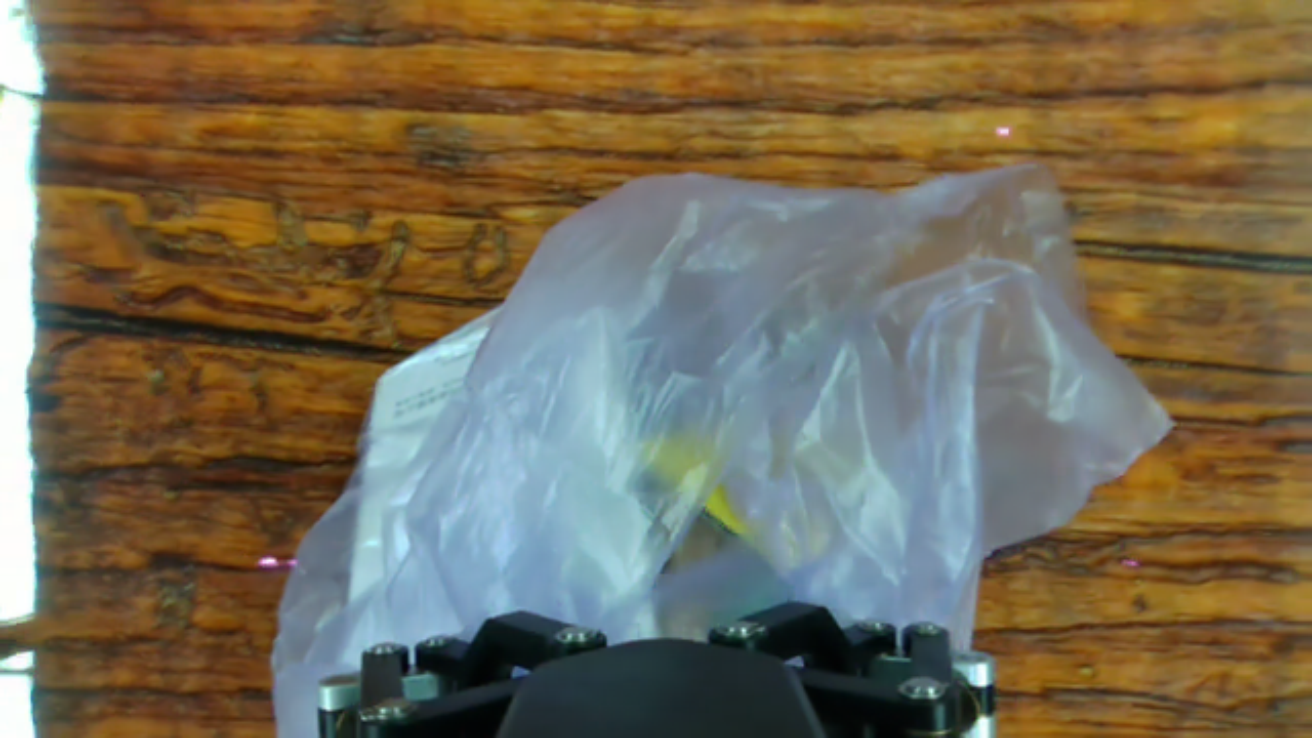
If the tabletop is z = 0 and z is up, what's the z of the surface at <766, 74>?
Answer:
Its height is 0.0cm.
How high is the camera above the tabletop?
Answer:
The camera is at 37.3cm.
